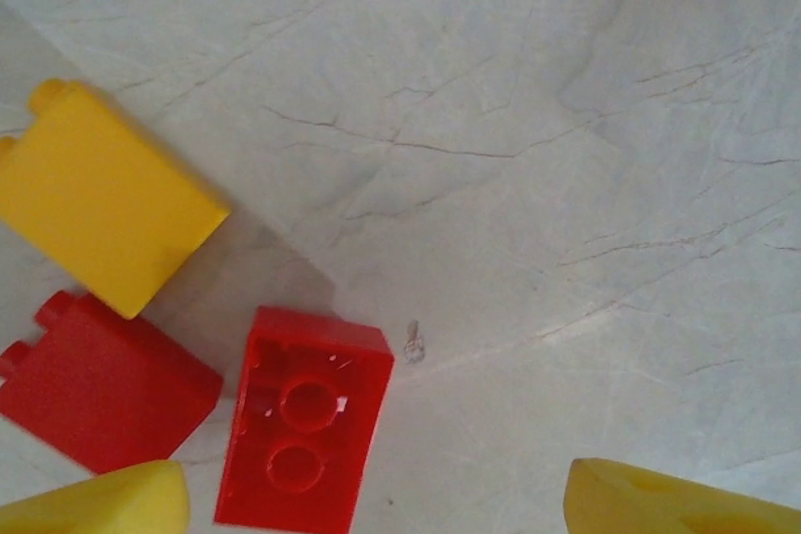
Query: If the robot picked up the yellow brick at (96, 198), which horizontal direction would it need to carry it to reach the red brick at (303, 422)?
[A] left [B] right
Result: [B] right
Query: Should the red brick at (303, 422) go down or up in the frame in order to reach the yellow brick at (96, 198)?
[A] down [B] up
Result: [B] up
